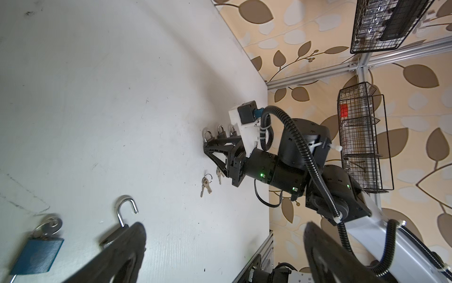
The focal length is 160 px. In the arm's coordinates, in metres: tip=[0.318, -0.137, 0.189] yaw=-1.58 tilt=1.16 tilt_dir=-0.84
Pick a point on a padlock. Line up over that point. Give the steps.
Padlock: at (49, 246)
Going straight down, the gripper lands at: (90, 206)
Gap right in the image ≈ -0.030 m
Gap up in the image ≈ -0.028 m
Image right, in the arm's axes = (cos(yaw), sin(yaw)) = (cos(-1.58), sin(-1.58)) = (-0.009, -1.000)
Image up, in the arm's axes = (-sin(yaw), cos(yaw)) = (1.000, -0.009)
Move = gap right × image right + gap up × image up = -0.030 × (-0.009, -1.000) + (-0.028) × (1.000, -0.009) = (-0.028, 0.030) m
Goal = tip + move = (0.318, -0.137) + (-0.028, 0.030) = (0.290, -0.107) m
Distance to move = √((-0.028)² + 0.030²) = 0.041 m
Already lined up (within 0.02 m)? 0.041 ≥ 0.02, so no
